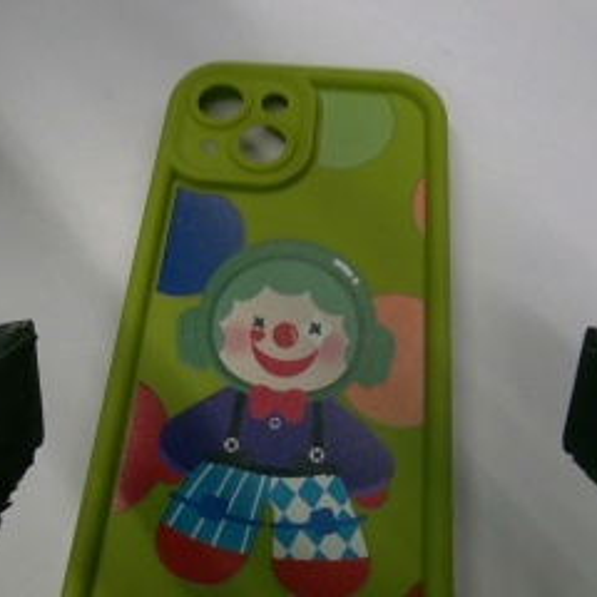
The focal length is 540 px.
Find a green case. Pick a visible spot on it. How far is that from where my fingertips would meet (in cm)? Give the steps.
Where the fingertips would meet: at (290, 329), depth ~ 11.2 cm
Green case: at (269, 488), depth ~ 11.2 cm
Ahead = object depth - fingertip depth = 11.2 - 11.2 = 0.0 cm
Right of the fingertips ~ -0.4 cm
Down from the fingertips ~ 3.3 cm
Total distance = sqrt(ahead**2 + right**2 + down**2) = sqrt(0.0**2 + (-0.4)**2 + 3.3**2) = 3.3 cm
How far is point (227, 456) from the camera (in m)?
0.11
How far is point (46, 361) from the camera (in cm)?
13.7
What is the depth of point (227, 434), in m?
0.12
